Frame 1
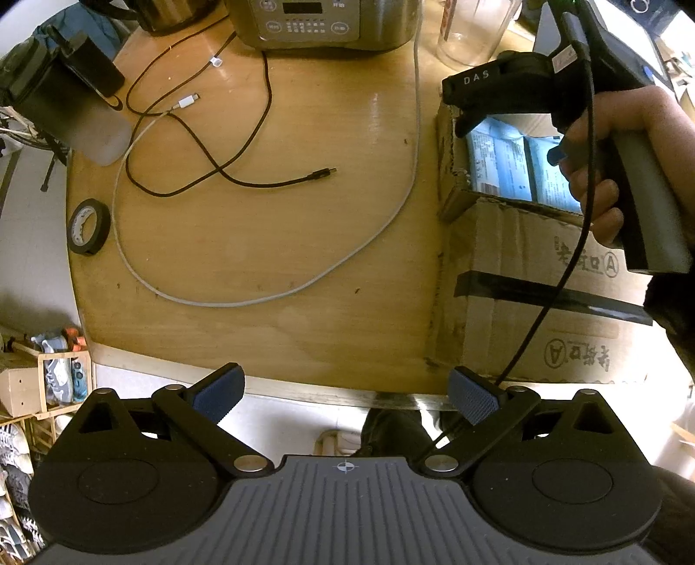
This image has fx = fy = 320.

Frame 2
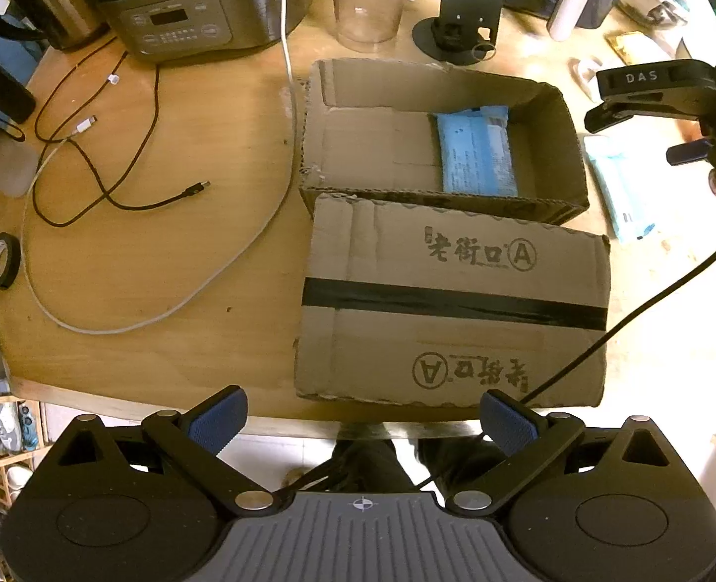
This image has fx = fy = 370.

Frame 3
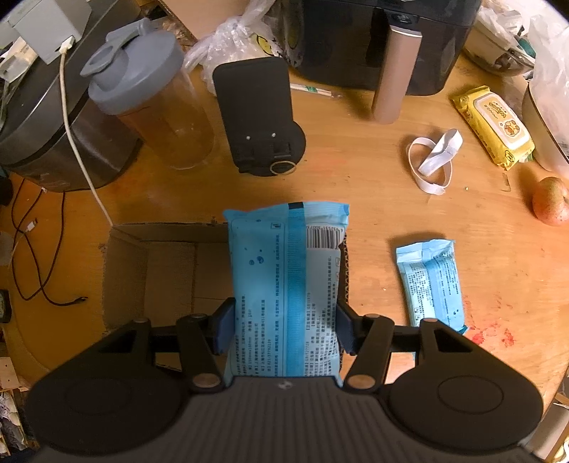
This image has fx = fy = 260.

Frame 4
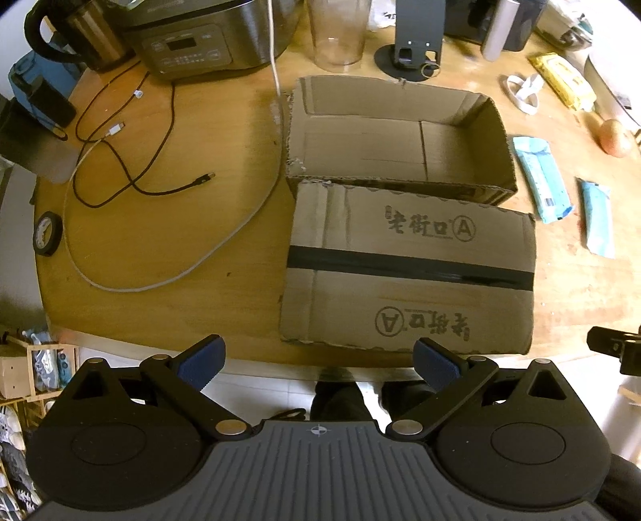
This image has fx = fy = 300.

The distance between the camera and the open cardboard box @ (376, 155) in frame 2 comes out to 33 cm.
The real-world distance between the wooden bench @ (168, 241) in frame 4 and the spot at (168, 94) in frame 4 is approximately 25 cm.
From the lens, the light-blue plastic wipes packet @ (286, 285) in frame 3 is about 13 cm away.
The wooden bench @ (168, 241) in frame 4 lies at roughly 32 cm from the camera.
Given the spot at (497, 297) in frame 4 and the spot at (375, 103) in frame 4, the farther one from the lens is the spot at (375, 103) in frame 4.
